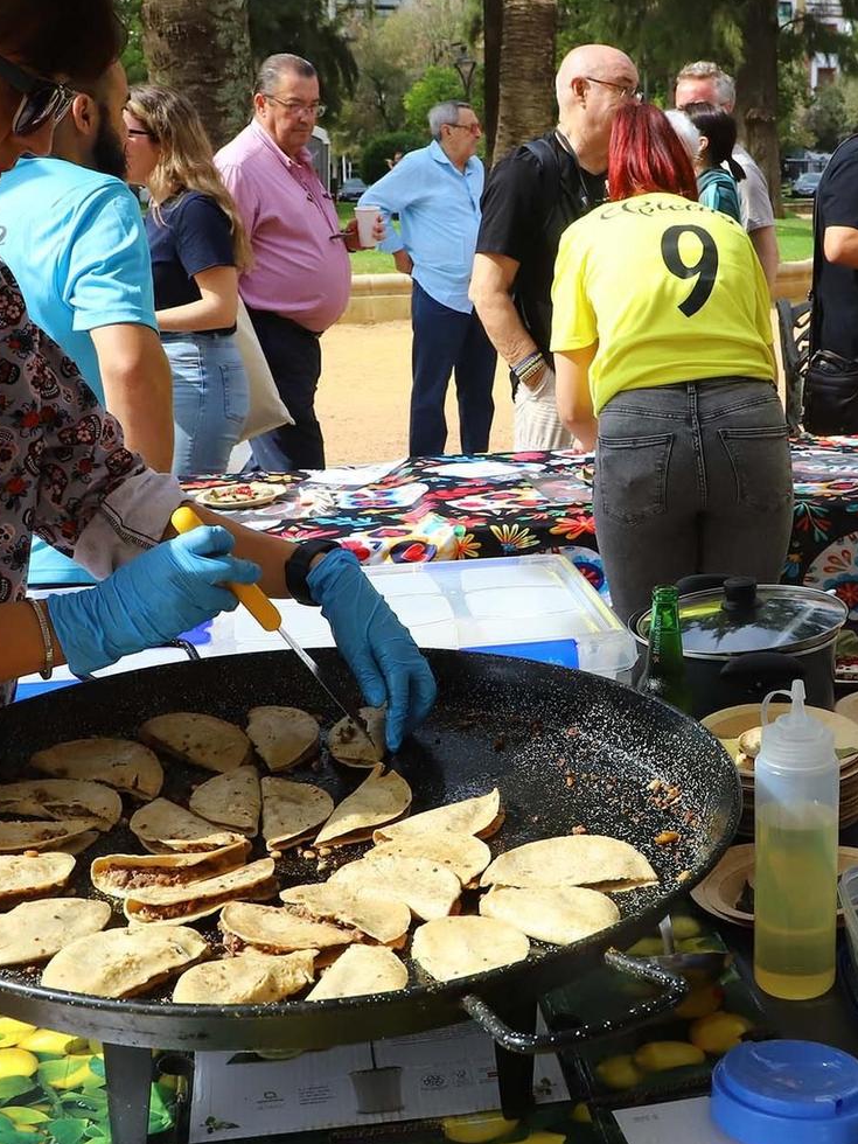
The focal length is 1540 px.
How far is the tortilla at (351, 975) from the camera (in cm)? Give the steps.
Opposite edges: (310, 992), (409, 979)
Real size ~ 7.9 cm
Size in the image = sqrt((409 - 310)**2 + (992 - 979)**2) = 100 px
Depth = focal length * real size / size in the image = 1540 * 7.9 / 100 = 121.7 cm
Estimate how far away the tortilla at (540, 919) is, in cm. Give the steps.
Opposite edges: (481, 913), (619, 913)
Real size ~ 11.9 cm
Size in the image = 619 - 481 = 138 px
Depth = focal length * real size / size in the image = 1540 * 11.9 / 138 = 132.8 cm
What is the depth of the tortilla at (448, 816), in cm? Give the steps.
Opposite edges: (375, 840), (501, 800)
Real size ~ 13.2 cm
Size in the image = sqrt((501 - 375)**2 + (840 - 800)**2) = 132 px
Depth = focal length * real size / size in the image = 1540 * 13.2 / 132 = 154.0 cm
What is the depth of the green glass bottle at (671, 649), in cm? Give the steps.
Opposite edges: (668, 584), (683, 712)
Real size ~ 15.8 cm
Size in the image = sqrt((683 - 668)**2 + (712 - 584)**2) = 129 px
Depth = focal length * real size / size in the image = 1540 * 15.8 / 129 = 188.6 cm
